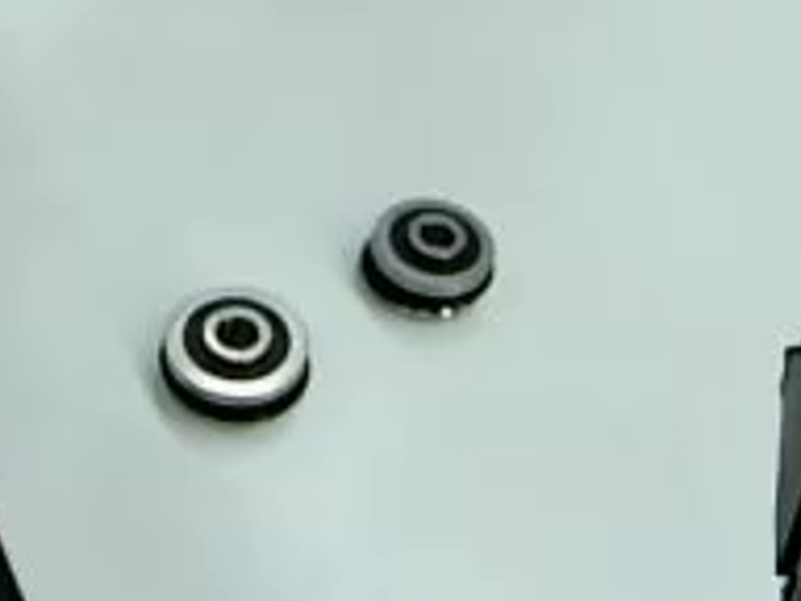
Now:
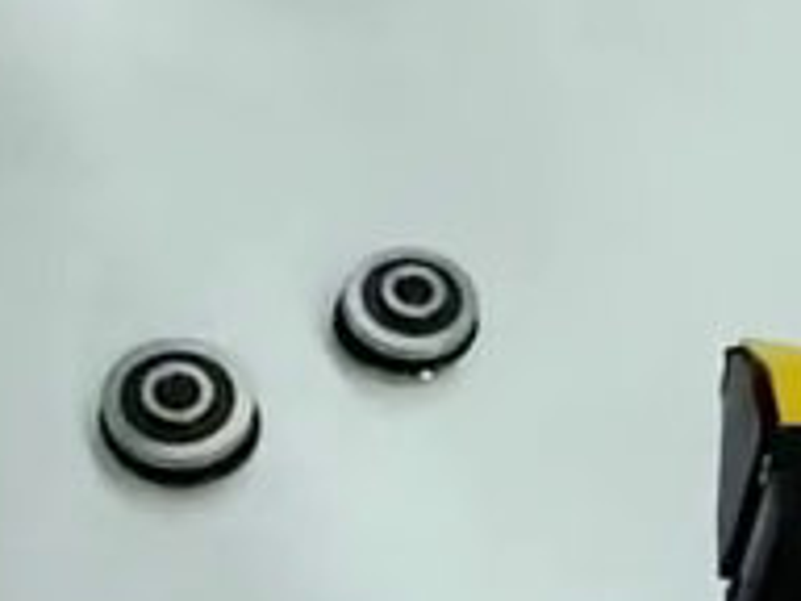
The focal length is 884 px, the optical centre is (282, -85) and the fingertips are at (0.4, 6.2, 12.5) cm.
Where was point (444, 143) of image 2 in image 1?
[440, 109]
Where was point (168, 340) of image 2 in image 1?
[226, 286]
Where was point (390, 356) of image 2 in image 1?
[416, 295]
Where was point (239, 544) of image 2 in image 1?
[298, 482]
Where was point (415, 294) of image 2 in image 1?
[438, 238]
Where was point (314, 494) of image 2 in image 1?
[361, 430]
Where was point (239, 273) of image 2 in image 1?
[269, 226]
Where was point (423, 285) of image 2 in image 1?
[445, 231]
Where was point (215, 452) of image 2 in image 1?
[272, 390]
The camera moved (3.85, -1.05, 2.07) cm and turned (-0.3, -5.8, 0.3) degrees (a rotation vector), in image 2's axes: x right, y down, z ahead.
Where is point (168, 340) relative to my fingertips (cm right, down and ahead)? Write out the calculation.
Match in image 1: (226, 286)
Lens distortion: significant, but it mostly cancels in the depth
Corrected for the turn = (226, 286) rotated by (0.3, 5.8, -0.3) degrees = (318, 280)
Disparity in x = 318 − 168 = 150 px
Pixels from centre = 318 − 282 = 36 px
Depth = (focal length × move right − pixels from centre × move ahead) ÷ disparity = (884 × 3.85 − 36 × 2.07) ÷ 150 = (3403.4 − 74.52) ÷ 150 = 3328.88 ÷ 150 = 22.2 cm
Right of the camera ≈ -3.1 cm
Down from the camera ≈ 11.7 cm
Offset = (right, down, depth) − fingertips = (-3.1, 11.7, 22.2) − (0.4, 6.2, 12.5) = (-3.5, 5.5, 9.7) cm
If I closed now, would that point be between the fingertips? no
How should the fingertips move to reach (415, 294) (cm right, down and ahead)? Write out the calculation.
Match in image 1: (438, 238)
Lens distortion: significant, but it mostly cancels in the depth
Corrected for the turn = (438, 238) rotated by (0.3, 5.8, -0.3) degrees = (534, 239)
Disparity in x = 534 − 415 = 119 px
Pixels from centre = 534 − 282 = 252 px
Depth = (focal length × move right − pixels from centre × move ahead) ÷ disparity = (884 × 3.85 − 252 × 2.07) ÷ 119 = (3403.4 − 521.64) ÷ 119 = 2881.76 ÷ 119 = 24.2 cm
Right of the camera ≈ 3.9 cm
Down from the camera ≈ 11.2 cm
Offset = (right, down, depth) − fingertips = (3.9, 11.2, 24.2) − (0.4, 6.2, 12.5) = (3.5, 5.0, 11.7) cm
If I closed now, would that point be between the fingertips? no
